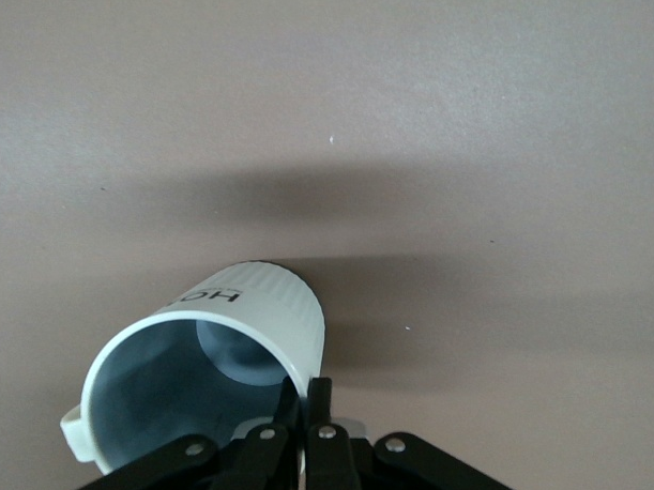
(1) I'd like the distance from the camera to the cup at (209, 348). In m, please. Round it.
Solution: ~0.23 m
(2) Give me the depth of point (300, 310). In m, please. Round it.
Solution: ~0.19 m
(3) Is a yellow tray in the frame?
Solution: no
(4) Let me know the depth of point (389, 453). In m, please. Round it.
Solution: ~0.11 m
